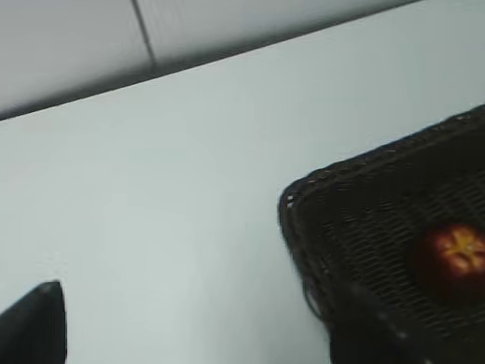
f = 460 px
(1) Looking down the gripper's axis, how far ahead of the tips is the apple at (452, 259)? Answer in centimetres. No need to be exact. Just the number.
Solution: 24
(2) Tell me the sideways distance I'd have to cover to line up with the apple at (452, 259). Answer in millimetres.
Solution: right: 219
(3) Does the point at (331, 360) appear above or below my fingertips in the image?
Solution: below
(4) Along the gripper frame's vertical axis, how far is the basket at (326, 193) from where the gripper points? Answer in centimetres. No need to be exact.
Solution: down: 9
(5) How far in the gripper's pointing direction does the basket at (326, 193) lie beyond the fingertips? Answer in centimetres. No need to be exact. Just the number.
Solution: 32
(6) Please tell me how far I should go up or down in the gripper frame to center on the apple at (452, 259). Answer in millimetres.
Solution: down: 120
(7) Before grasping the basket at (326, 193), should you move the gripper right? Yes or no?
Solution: yes
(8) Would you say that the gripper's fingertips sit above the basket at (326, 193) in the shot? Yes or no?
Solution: no
